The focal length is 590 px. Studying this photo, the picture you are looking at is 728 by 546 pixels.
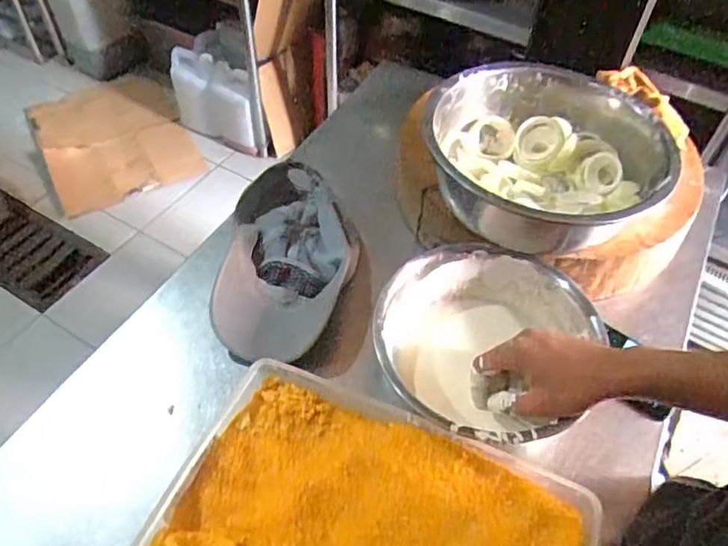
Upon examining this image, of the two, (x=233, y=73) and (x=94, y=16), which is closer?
(x=233, y=73)

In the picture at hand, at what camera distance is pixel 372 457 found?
54.5 cm

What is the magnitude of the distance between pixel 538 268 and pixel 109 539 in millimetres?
521

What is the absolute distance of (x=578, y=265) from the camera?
26.81 inches

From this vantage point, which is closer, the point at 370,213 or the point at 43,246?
the point at 370,213

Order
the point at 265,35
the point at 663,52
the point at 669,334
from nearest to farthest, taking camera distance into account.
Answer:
the point at 669,334
the point at 663,52
the point at 265,35

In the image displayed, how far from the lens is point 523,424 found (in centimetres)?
60.6

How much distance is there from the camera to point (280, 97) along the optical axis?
2.05 meters

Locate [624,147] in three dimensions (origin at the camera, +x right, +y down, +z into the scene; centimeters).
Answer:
(33.7, -16.3, 75.8)

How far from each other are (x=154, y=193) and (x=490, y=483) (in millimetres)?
1676

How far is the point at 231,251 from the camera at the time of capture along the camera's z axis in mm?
712

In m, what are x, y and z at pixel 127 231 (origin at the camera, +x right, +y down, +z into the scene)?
(-0.773, -0.136, 1.914)

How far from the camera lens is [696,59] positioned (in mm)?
1356

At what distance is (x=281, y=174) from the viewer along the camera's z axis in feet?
2.49

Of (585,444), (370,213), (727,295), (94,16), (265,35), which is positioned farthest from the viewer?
(94,16)

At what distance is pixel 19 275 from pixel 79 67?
96.2 cm

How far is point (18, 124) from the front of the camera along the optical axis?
2069 millimetres

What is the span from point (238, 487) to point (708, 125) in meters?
1.44

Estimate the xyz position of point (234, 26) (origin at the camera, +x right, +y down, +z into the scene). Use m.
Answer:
(-0.402, -0.763, 1.812)

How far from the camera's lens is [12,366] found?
5.325 feet

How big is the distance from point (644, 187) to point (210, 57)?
1640 mm

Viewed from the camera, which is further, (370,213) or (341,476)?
(370,213)

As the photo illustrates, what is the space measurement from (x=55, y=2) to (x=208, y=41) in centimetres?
60.0
